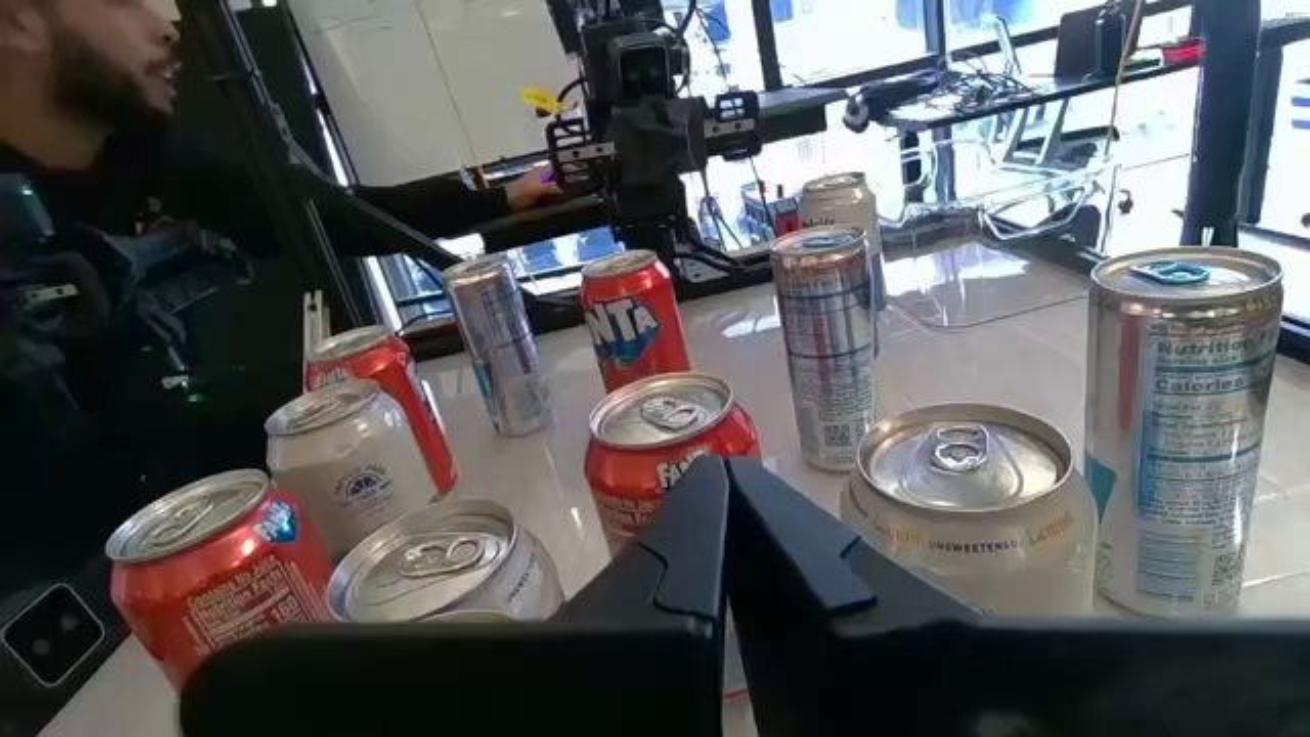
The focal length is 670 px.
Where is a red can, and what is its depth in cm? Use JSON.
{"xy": [629, 304], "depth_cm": 44.4}
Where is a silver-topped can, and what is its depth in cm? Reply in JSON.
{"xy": [967, 500], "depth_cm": 16.3}
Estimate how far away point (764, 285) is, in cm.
70.8
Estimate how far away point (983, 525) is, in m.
0.159
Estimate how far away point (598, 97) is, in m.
0.588
